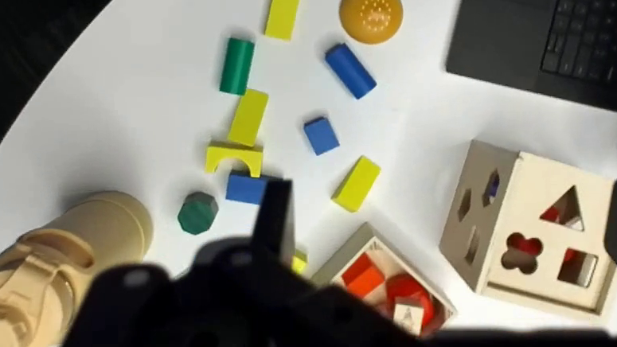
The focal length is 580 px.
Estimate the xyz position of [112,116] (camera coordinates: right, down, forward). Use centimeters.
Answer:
(-22.0, -6.5, 66.9)

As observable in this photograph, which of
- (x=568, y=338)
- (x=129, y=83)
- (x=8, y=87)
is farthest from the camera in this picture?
(x=8, y=87)

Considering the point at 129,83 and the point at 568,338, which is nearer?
the point at 568,338

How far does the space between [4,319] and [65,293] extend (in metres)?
0.047

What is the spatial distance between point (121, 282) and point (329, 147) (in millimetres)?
566

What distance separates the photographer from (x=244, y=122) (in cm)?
66.5

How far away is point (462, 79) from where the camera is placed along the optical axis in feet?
2.226

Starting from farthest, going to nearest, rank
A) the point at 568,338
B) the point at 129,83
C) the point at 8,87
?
1. the point at 8,87
2. the point at 129,83
3. the point at 568,338

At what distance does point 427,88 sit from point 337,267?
232mm

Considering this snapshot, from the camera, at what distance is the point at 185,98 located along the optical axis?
0.670 m

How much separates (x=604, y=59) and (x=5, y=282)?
2.148 feet

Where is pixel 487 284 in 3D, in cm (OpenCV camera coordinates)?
(17.9, 11.1, 58.3)

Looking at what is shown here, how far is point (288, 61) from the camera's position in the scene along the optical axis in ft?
2.194

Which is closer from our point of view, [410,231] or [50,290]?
[50,290]

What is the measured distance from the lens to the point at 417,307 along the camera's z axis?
652 mm

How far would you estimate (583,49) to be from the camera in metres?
0.670

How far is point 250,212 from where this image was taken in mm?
693

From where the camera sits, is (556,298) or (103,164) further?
(103,164)

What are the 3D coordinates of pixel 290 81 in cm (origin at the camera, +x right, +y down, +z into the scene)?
(-2.1, -10.7, 67.2)

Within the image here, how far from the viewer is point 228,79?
64.7 cm

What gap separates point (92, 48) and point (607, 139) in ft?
2.014

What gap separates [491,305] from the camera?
0.728 m

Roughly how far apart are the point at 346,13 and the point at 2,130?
117.9 cm
